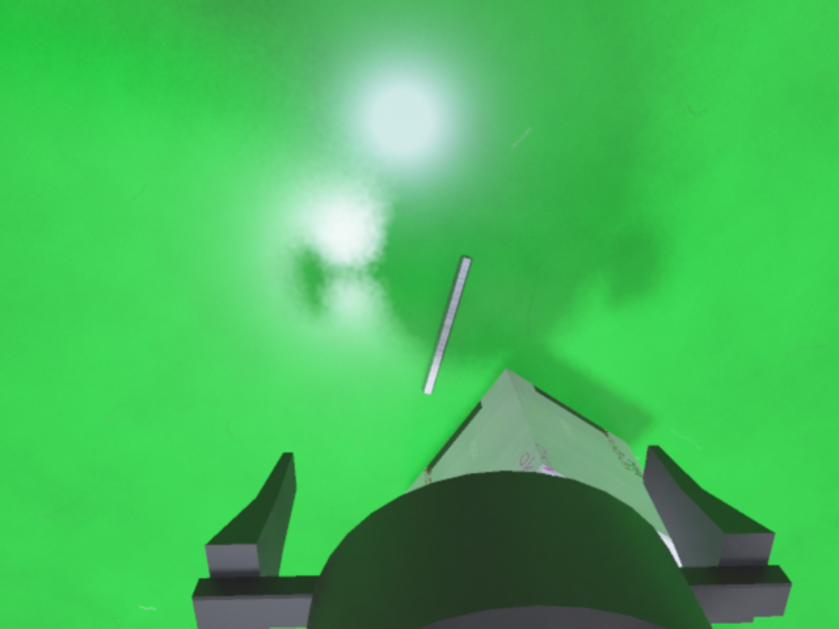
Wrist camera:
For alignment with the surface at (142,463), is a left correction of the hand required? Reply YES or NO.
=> YES
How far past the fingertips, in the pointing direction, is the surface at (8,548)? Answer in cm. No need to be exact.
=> Approx. 7 cm
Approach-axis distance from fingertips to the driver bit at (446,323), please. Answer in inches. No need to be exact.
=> Approx. 3 in
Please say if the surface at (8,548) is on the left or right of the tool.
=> Left
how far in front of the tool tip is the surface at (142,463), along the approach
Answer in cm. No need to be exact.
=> Approx. 8 cm
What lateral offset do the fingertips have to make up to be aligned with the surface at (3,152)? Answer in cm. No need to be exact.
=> Left: 15 cm
